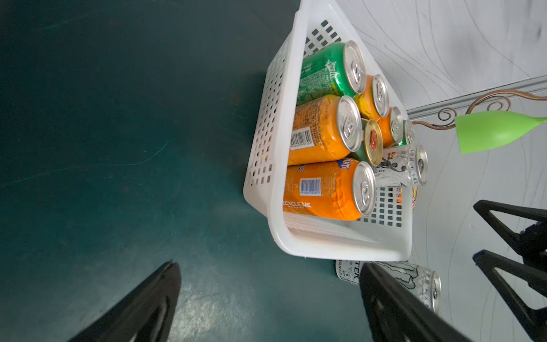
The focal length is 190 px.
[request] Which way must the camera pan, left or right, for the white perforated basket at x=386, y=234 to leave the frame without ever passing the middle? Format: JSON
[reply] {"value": "left"}
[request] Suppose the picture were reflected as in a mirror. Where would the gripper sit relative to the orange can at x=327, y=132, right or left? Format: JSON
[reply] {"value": "right"}
